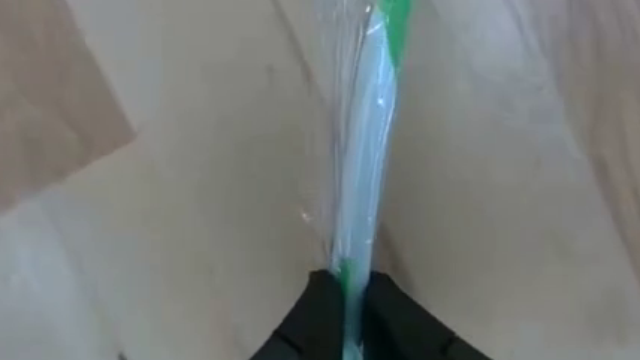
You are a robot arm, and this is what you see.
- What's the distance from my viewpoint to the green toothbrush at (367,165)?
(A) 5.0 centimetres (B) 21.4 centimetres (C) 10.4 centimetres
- (C)
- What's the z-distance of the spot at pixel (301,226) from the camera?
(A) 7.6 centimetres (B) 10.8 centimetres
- (B)
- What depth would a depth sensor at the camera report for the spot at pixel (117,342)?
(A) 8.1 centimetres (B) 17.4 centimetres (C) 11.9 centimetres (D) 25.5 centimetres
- (C)
